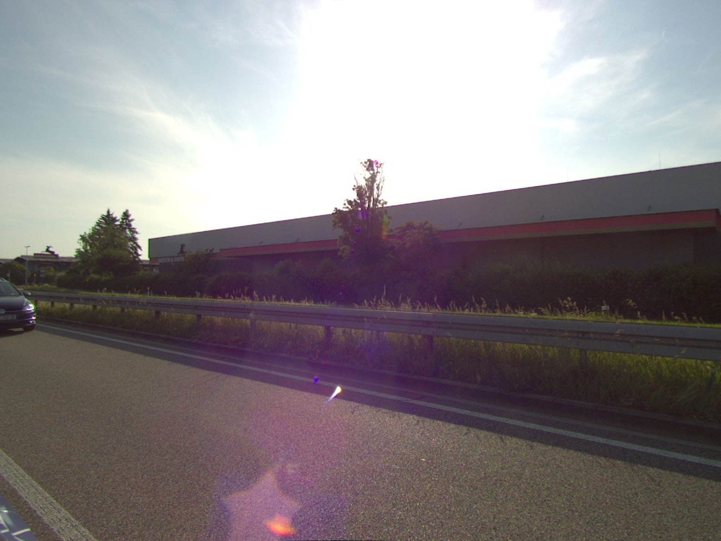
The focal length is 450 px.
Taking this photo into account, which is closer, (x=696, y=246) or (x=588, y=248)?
(x=696, y=246)

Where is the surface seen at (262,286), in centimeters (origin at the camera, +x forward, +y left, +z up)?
(4334, 954, -153)

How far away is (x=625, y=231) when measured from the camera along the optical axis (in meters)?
29.6

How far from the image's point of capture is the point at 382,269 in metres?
35.7

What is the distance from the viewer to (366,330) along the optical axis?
23.6ft

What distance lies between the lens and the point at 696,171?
30.8 m

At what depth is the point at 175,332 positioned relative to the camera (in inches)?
384

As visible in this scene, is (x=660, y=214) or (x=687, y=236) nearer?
(x=660, y=214)

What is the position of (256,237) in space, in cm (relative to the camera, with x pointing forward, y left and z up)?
(5996, 1408, 431)

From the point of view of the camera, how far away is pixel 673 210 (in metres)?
27.9

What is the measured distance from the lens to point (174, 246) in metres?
73.6

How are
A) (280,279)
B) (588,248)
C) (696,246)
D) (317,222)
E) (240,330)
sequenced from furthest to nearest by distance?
(317,222), (280,279), (588,248), (696,246), (240,330)

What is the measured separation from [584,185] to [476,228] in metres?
8.53

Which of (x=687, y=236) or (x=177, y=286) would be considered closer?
(x=687, y=236)

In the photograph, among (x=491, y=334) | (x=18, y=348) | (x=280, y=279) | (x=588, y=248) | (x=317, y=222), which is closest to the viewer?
(x=491, y=334)

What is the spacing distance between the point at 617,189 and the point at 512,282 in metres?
12.6

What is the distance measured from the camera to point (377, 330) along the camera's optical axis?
6.84m

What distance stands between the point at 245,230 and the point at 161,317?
51869mm

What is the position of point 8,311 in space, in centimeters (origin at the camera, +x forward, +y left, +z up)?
(1281, 1038, -118)

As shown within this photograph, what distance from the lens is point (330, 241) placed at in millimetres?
45583

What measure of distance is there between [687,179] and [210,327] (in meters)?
33.7

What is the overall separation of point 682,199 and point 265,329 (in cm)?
3315

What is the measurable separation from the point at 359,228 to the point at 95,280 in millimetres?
55617
